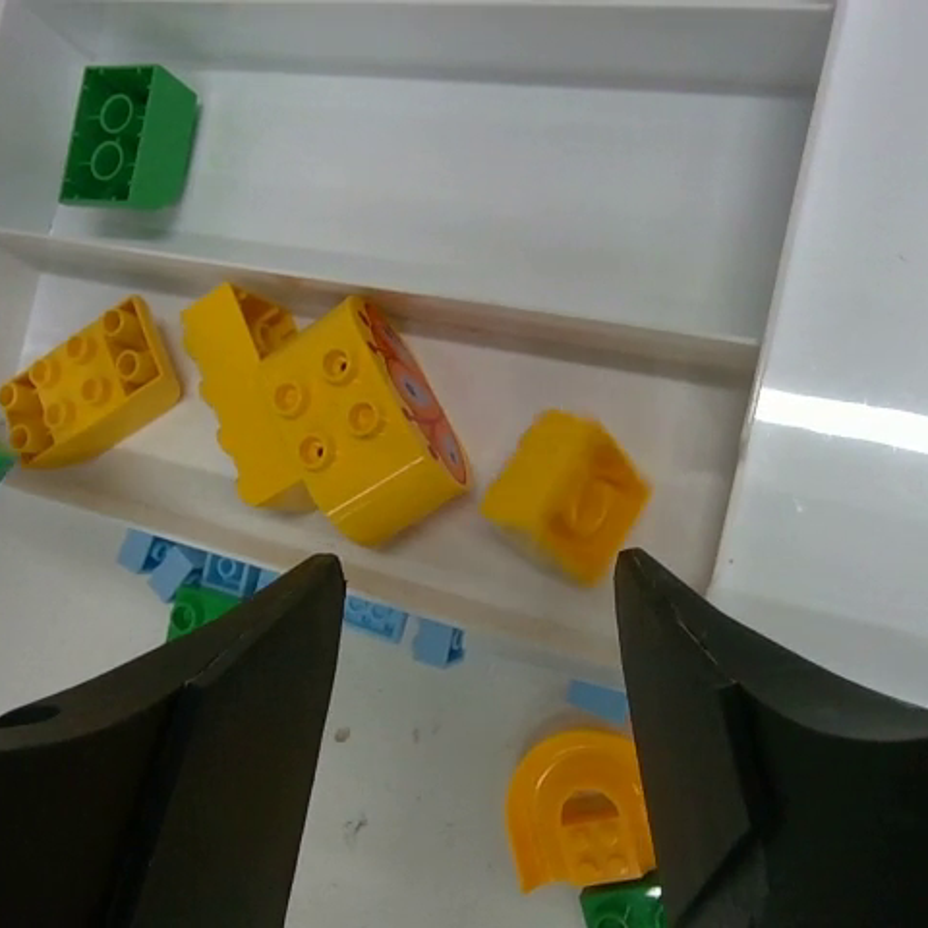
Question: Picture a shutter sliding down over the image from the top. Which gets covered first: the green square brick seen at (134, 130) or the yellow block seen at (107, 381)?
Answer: The green square brick

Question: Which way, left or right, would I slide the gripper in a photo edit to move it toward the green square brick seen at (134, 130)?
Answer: Left

